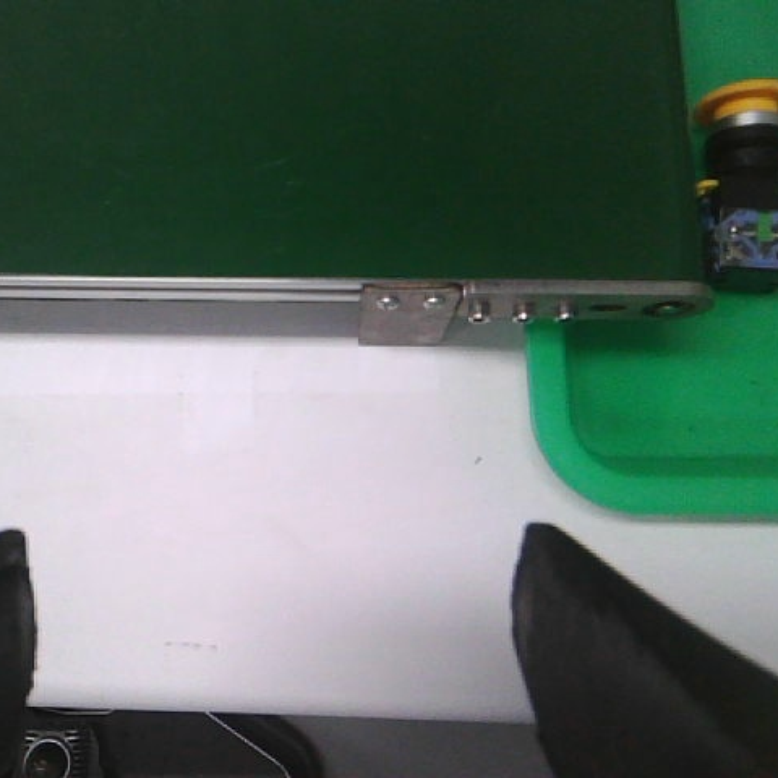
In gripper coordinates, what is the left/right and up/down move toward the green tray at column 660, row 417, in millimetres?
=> right 145 mm and down 56 mm
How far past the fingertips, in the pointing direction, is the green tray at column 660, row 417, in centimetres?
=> 18.9 cm
